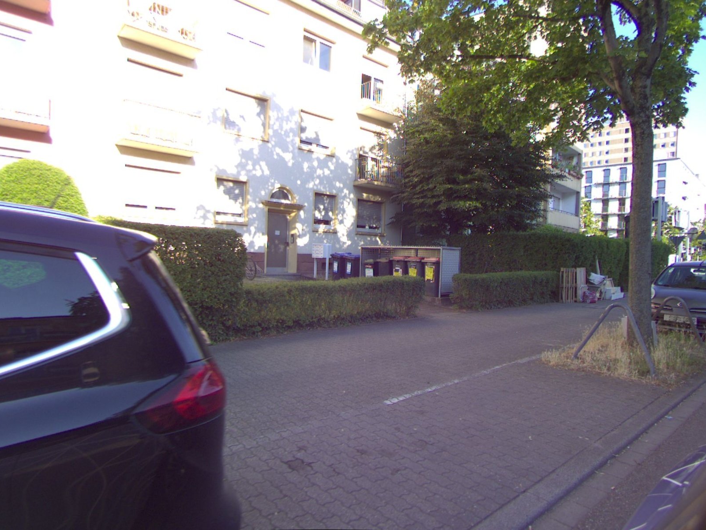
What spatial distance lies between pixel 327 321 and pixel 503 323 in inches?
148

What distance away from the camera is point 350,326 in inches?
329

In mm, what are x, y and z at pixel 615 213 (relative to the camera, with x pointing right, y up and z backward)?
(47686, 9153, -83124)

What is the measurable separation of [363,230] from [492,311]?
28.2 ft

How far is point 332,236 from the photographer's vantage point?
17852 millimetres

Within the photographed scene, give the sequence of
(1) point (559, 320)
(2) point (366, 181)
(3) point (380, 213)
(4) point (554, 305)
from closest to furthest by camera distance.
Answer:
(1) point (559, 320) → (4) point (554, 305) → (2) point (366, 181) → (3) point (380, 213)

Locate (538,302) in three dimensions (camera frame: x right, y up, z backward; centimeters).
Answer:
(572, -110, -1395)

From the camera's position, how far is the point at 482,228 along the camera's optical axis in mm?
19975

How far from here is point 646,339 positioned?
23.6 feet

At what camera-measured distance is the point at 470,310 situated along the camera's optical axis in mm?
11355

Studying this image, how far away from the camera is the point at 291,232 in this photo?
16706 mm

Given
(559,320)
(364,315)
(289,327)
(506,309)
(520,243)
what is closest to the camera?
(289,327)

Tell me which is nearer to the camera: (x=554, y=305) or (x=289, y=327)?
(x=289, y=327)

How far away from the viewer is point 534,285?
13.8 metres

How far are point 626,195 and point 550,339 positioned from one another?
88046mm

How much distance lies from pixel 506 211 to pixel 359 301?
9553 millimetres

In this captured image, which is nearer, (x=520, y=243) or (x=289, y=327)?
(x=289, y=327)

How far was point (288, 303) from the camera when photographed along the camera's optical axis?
7.64 meters

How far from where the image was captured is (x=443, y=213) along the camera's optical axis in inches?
746

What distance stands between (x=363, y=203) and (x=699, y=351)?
13.5 m

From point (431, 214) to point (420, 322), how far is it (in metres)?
11.4

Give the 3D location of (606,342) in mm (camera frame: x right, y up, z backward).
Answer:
(4154, -1224, -7514)

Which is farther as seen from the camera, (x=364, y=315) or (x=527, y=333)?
(x=364, y=315)
